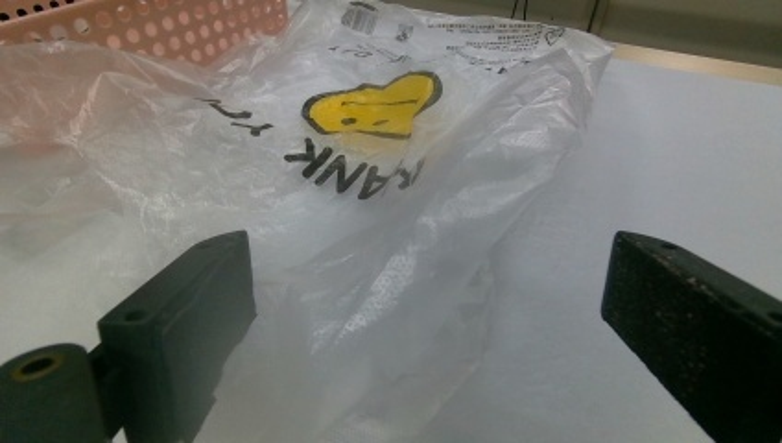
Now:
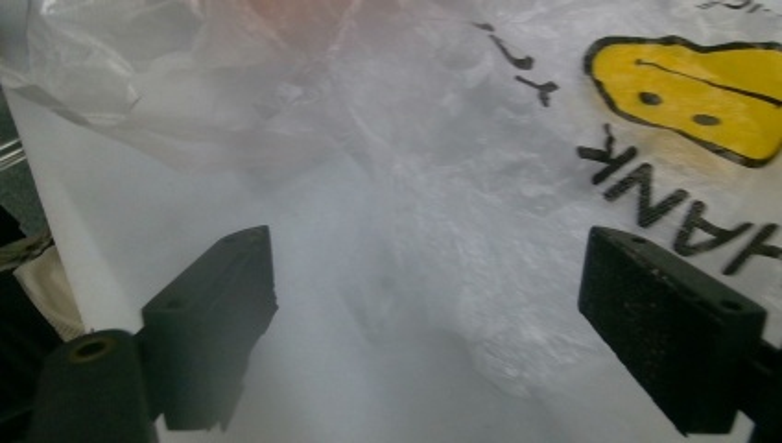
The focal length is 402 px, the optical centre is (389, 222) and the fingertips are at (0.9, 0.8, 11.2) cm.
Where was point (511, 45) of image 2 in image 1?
[234, 108]
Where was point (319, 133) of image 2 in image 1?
[86, 204]
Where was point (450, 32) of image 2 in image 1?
[172, 104]
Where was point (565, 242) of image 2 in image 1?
[287, 219]
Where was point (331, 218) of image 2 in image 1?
[92, 257]
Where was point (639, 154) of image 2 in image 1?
[334, 151]
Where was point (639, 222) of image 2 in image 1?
[337, 190]
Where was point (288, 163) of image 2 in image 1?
[54, 231]
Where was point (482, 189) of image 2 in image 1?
[222, 203]
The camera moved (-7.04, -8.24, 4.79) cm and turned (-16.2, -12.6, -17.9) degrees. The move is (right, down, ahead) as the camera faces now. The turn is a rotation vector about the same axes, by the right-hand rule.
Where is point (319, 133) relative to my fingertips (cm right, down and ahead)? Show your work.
In image 1: (86, 204)
Lens distortion: small
Corrected for the turn = (86, 204) rotated by (16.2, 12.6, 17.9) degrees = (223, 19)
Disparity in y = 19 - 133 = -114 px
Pixels from centre = 19 - 222 = -203 px
Depth = (focal length * move down - pixels from centre * move ahead) / disparity = (402 * (-8.24) - (-203) * 4.79) / (-114) = (-3312.48 - (-972.37)) / (-114) = -2340.11 / (-114) = 20.5 cm
Right of the camera = (x - centre x) * depth / focal length = (319 - 389) * 20.5 / 402 = -3.6 cm
Down from the camera = (y - centre y) * depth / focal length = (133 - 222) * 20.5 / 402 = -4.5 cm
From the fingertips = (right, down, depth) - fingertips = (-3.6, -4.5, 20.5) - (0.9, 0.8, 11.2) = (-4.5, -5.3, 9.3) cm
Would the fingertips close on that exact spot? no
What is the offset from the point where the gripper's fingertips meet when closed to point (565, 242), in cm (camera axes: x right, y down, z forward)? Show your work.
In image 1: (287, 219)
Lens distortion: small
Corrected for the turn = (287, 219) rotated by (16.2, 12.6, 17.9) degrees = (398, 87)
Disparity in x = 398 - 565 = -167 px
Pixels from centre = 398 - 389 = 9 px
Depth = (focal length * move right - pixels from centre * move ahead) / disparity = (402 * (-7.04) - 9 * 4.79) / (-167) = (-2830.08 - 43.11) / (-167) = -2873.19 / (-167) = 17.2 cm
Right of the camera = (x - centre x) * depth / focal length = (565 - 389) * 17.2 / 402 = 7.5 cm
Down from the camera = (y - centre y) * depth / focal length = (242 - 222) * 17.2 / 402 = 0.9 cm
From the fingertips = (right, down, depth) - fingertips = (7.5, 0.9, 17.2) - (0.9, 0.8, 11.2) = (6.6, 0.1, 6.0) cm
Would the fingertips close on that exact spot? no
